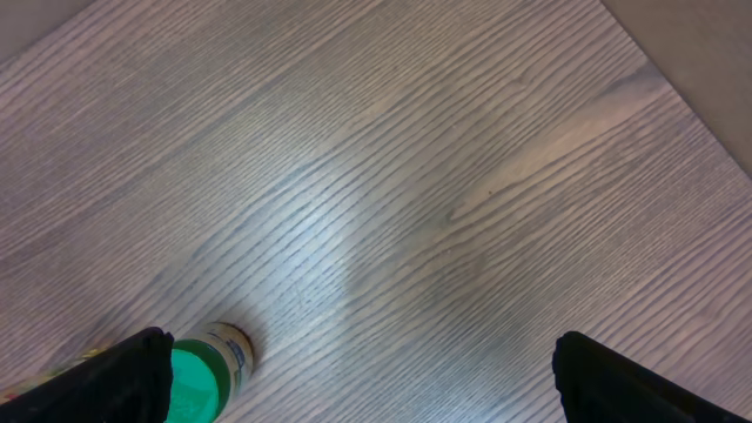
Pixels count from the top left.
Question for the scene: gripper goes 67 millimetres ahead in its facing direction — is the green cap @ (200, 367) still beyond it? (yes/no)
Yes
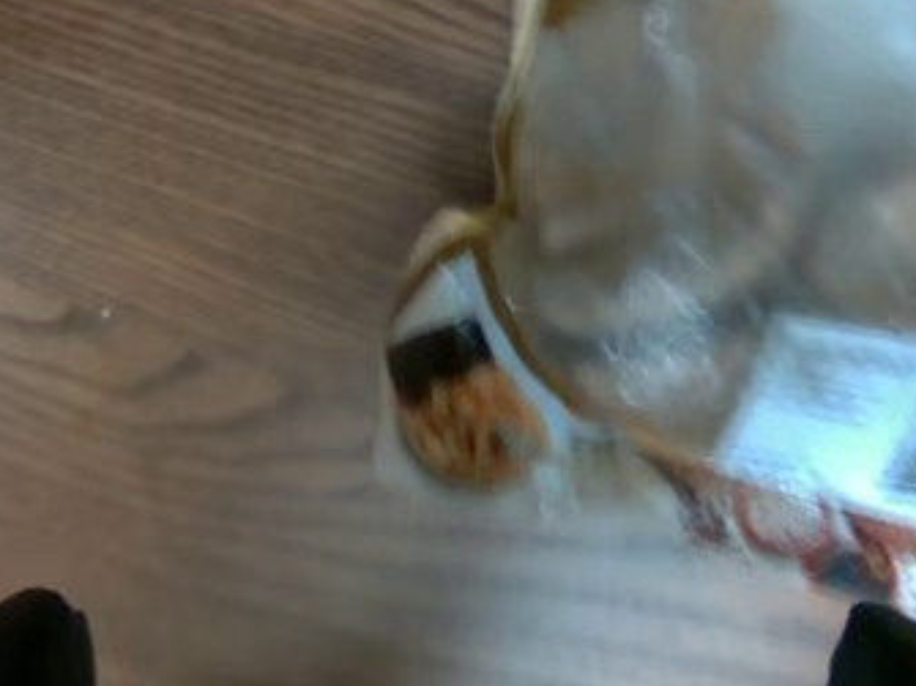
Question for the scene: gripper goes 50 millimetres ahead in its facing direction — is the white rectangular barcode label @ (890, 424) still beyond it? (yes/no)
Yes
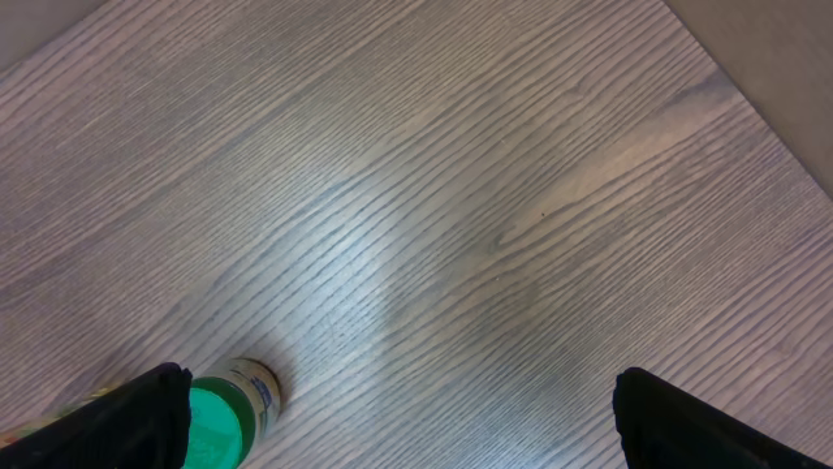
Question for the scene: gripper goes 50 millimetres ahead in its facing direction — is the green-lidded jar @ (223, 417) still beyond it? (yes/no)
Yes
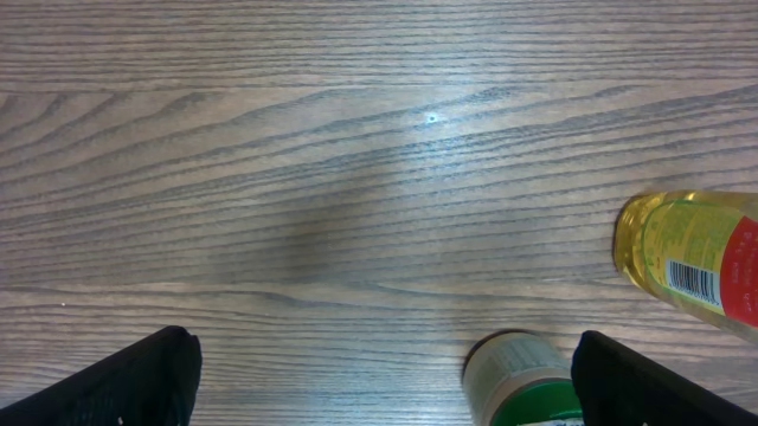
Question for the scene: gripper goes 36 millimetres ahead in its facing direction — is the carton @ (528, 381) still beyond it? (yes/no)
Yes
